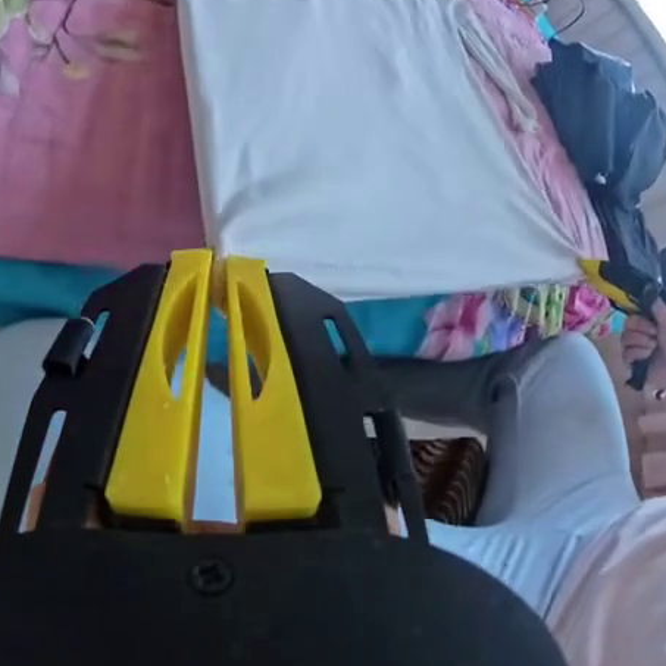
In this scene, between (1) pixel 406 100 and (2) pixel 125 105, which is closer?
(2) pixel 125 105

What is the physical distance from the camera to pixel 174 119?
30.1cm

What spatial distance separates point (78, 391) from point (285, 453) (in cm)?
4.1

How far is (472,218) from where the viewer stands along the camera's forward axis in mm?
529

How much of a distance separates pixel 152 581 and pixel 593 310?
998 millimetres

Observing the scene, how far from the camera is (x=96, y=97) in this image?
0.256 meters

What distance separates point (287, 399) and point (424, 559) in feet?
0.127

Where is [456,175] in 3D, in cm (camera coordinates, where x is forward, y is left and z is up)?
(52.3, -17.2, 19.9)

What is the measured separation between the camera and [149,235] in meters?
0.292

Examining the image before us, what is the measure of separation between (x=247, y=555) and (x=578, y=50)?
124.8cm

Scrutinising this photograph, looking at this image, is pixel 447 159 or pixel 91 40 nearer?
pixel 91 40

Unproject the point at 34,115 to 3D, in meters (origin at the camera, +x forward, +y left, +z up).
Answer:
(0.223, 0.218, 0.157)

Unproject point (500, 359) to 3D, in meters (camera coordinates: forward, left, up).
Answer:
(0.802, -0.328, -0.059)

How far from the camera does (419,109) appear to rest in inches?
19.92

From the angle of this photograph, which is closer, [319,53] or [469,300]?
[319,53]

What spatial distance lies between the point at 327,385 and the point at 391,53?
58.1cm

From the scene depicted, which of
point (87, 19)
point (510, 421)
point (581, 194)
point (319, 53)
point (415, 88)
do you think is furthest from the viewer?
point (581, 194)

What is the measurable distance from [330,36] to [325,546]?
1.741ft

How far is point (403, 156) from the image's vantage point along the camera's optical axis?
0.456m

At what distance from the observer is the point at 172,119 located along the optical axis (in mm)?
300

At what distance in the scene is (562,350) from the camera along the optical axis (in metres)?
0.748

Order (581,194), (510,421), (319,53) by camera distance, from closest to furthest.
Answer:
(319,53)
(510,421)
(581,194)

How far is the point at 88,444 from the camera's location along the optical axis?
2.52 inches
